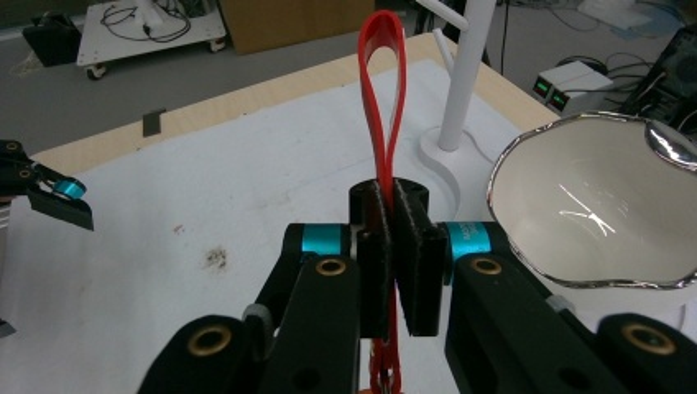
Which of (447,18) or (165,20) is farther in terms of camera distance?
(165,20)

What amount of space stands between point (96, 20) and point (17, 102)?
61.6 cm

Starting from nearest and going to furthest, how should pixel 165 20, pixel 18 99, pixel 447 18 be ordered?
pixel 447 18 < pixel 18 99 < pixel 165 20

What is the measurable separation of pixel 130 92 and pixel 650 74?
202.8 centimetres

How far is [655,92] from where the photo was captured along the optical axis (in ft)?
3.899

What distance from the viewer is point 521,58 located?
168.2cm

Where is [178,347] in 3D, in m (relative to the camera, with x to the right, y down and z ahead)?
(-0.025, 0.023, 0.053)

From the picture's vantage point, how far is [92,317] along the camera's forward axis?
276mm

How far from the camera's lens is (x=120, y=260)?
12.11 inches

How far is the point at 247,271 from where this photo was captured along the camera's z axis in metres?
0.295

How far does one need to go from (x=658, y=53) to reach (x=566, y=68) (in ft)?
2.454

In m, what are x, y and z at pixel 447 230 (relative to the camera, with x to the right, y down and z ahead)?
(0.024, 0.008, 0.085)

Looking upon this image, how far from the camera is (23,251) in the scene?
0.319 metres

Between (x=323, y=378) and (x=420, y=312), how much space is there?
4.1 centimetres

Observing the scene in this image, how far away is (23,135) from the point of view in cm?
143.9

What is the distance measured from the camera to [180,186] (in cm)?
36.0

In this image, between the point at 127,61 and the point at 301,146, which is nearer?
the point at 301,146

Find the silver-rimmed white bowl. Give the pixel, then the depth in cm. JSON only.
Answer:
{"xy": [592, 214], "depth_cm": 27.2}
